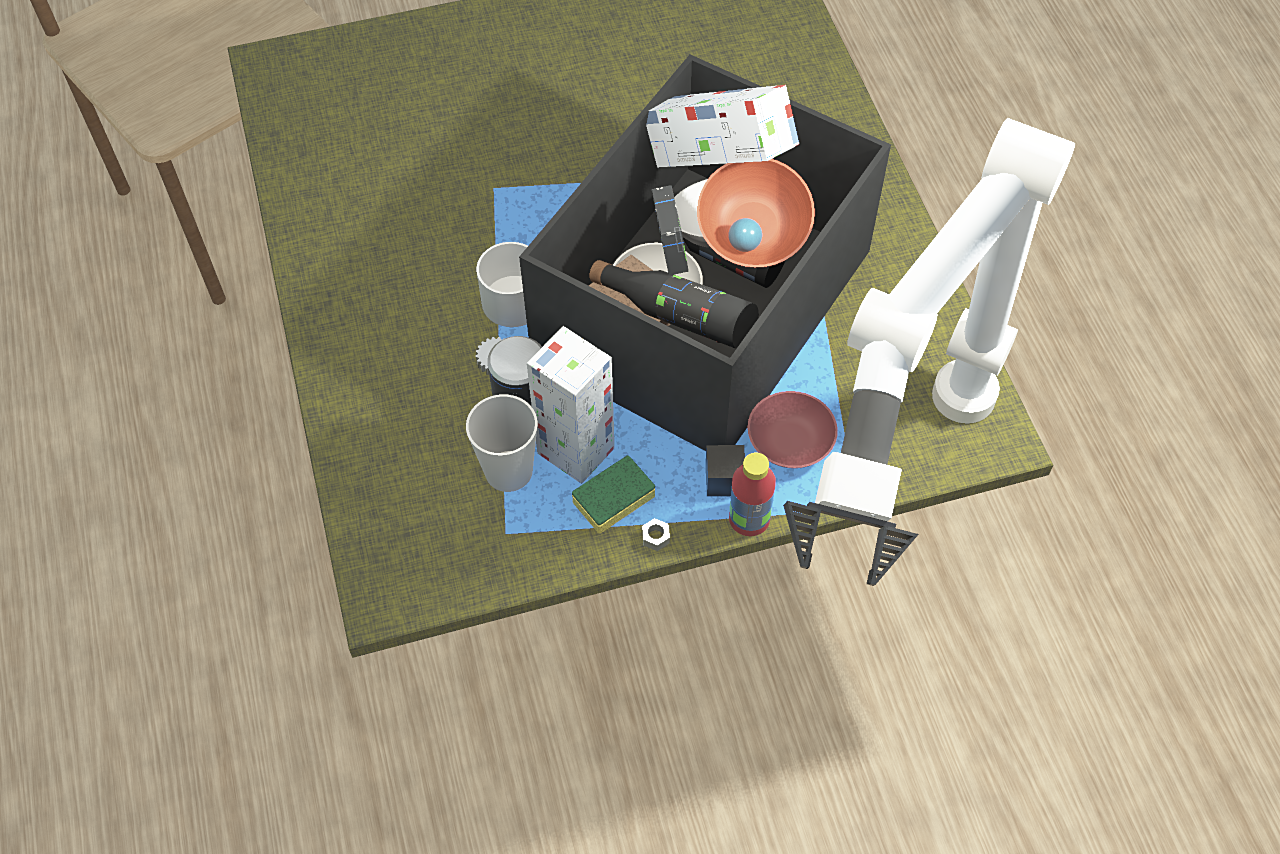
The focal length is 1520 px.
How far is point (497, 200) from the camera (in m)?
2.171
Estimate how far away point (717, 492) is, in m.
1.909
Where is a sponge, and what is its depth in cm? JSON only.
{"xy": [613, 494], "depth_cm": 188.7}
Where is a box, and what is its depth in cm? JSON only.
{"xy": [670, 230], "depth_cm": 185.9}
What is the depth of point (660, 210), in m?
1.885
